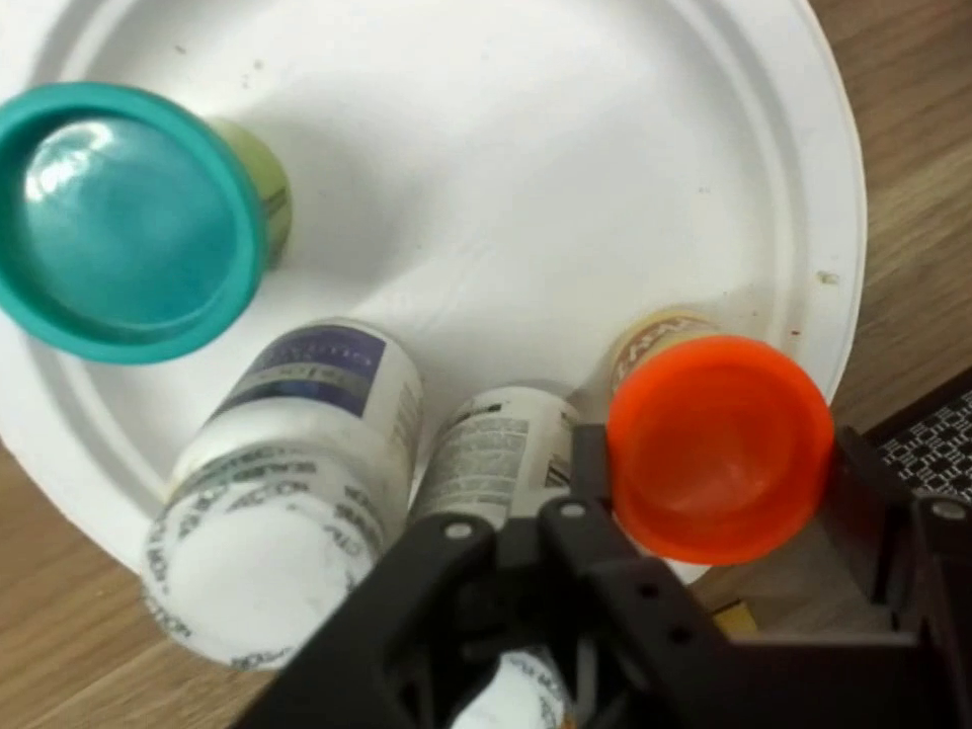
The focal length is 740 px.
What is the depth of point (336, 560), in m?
0.128
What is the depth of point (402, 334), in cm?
20.4
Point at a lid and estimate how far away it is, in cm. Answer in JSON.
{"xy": [719, 451], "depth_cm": 16.0}
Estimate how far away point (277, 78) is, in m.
0.177
